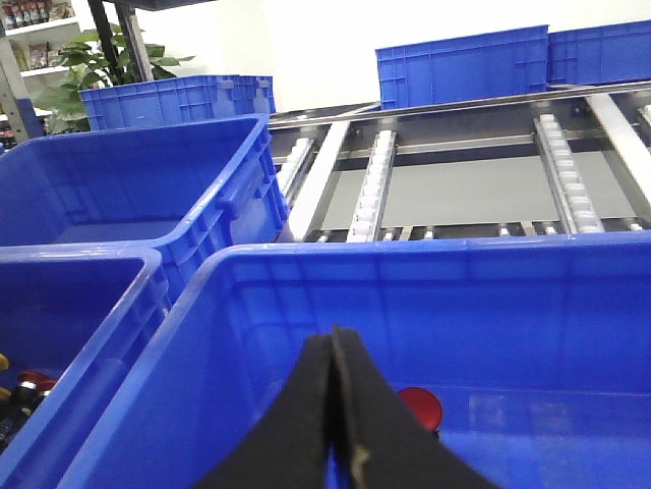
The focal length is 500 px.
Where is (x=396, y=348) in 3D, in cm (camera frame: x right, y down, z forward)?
(6.6, 10.3, 44.9)

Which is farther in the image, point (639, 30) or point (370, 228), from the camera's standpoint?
point (639, 30)

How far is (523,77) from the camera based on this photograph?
1.287 m

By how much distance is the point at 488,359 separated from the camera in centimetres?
43.2

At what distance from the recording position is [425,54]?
4.316 ft

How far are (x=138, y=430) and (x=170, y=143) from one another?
0.533 meters

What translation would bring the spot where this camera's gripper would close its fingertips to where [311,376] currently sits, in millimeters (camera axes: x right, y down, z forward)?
(-5, -6, -25)

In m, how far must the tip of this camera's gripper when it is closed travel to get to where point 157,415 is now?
0.256

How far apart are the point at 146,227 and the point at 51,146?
196 mm

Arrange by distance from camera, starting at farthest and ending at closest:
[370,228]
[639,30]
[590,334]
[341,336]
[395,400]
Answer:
[639,30]
[370,228]
[590,334]
[341,336]
[395,400]

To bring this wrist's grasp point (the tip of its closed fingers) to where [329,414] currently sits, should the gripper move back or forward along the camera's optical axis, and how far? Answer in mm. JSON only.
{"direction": "back", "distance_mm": 30}

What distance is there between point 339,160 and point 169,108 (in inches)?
29.39

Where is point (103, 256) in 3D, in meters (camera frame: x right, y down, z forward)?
(-0.202, 0.021, 0.465)

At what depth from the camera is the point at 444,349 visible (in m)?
0.437

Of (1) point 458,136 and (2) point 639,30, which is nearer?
(1) point 458,136

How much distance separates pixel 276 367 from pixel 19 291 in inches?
10.68

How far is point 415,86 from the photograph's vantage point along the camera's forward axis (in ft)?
4.433

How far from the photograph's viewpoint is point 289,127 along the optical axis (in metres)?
1.073

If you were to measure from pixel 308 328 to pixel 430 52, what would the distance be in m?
1.061

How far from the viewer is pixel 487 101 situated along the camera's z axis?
995mm

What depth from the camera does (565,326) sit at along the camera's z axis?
0.395 m

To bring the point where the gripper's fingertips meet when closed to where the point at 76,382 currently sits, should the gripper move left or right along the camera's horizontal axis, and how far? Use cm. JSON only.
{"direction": "left", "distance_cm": 16.5}

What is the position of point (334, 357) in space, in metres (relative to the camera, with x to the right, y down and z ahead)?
(0.002, 0.024, 0.099)

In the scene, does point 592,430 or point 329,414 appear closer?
point 329,414

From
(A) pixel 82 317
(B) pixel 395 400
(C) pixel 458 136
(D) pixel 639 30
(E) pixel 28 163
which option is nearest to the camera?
(B) pixel 395 400

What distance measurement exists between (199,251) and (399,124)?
637 millimetres

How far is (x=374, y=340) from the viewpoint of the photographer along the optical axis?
0.448 metres
